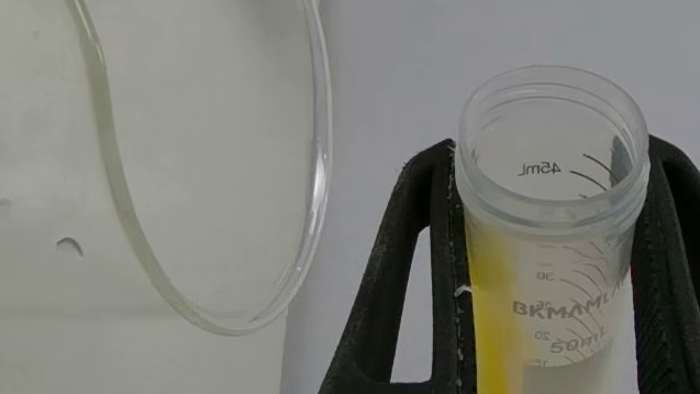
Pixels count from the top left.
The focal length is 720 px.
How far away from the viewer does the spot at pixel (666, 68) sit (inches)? About 15in
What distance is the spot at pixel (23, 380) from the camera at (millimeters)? About 226mm
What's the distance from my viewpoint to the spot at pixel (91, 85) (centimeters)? About 26cm
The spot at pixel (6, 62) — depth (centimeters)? About 22cm
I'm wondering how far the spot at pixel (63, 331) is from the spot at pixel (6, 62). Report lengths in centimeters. About 8cm
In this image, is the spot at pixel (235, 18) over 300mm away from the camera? Yes
